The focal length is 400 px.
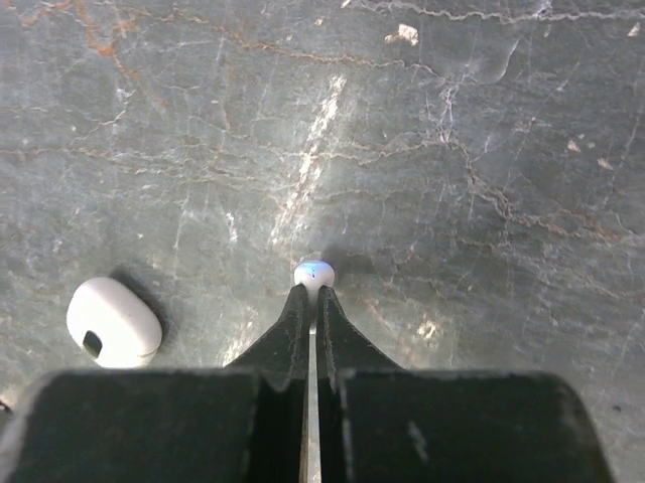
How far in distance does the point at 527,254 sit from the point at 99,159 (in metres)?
0.198

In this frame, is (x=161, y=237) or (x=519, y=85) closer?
(x=519, y=85)

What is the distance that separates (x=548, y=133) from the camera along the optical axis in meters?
0.124

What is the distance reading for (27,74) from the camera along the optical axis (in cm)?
19.7

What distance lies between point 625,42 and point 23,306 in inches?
13.24

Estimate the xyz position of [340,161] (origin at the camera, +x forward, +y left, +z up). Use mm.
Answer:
(151, -7, 31)

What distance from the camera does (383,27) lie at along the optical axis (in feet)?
0.433

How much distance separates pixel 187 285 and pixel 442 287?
12.4 centimetres

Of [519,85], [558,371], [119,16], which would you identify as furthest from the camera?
[119,16]

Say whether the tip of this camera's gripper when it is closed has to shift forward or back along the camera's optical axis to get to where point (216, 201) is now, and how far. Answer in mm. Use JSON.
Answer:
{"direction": "forward", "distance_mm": 29}

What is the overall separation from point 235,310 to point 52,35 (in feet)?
0.512

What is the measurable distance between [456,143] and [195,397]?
12.6 centimetres

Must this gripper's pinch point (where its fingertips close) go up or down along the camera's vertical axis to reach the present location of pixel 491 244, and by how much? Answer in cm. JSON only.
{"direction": "up", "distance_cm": 2.0}

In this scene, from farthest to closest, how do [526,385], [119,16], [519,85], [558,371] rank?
[119,16]
[558,371]
[519,85]
[526,385]

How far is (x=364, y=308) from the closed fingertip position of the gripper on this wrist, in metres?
0.028

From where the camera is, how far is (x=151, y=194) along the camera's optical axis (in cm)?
19.1

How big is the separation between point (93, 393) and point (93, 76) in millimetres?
195

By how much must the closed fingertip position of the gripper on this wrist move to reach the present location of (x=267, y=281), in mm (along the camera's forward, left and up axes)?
(32, 22, 3)

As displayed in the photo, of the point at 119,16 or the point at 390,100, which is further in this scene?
the point at 119,16

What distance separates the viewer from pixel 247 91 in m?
0.157

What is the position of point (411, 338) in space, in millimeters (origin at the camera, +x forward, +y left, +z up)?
(163, -38, -40)

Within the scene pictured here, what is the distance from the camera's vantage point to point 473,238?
14.2cm

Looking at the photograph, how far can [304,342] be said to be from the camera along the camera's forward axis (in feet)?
0.315

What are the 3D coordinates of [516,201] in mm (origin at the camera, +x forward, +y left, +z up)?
(133, -66, 14)

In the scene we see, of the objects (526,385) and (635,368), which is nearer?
(526,385)

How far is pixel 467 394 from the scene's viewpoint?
3.3 cm

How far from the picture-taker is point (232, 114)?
0.532ft
